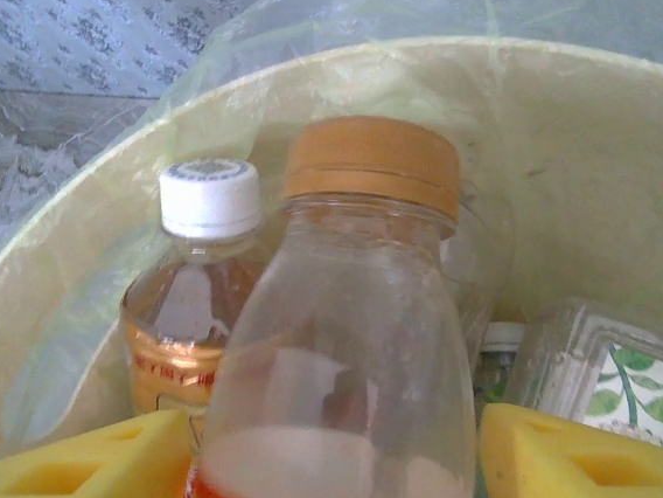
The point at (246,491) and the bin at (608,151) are 5 inches apart.
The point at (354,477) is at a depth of 3 inches.
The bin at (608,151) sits 5 inches from the camera.
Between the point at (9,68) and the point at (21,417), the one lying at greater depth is the point at (9,68).
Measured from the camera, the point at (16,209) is 21 inches away.
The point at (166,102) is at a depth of 5 inches.
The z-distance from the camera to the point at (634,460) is 3 inches.
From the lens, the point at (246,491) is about 3 inches away.
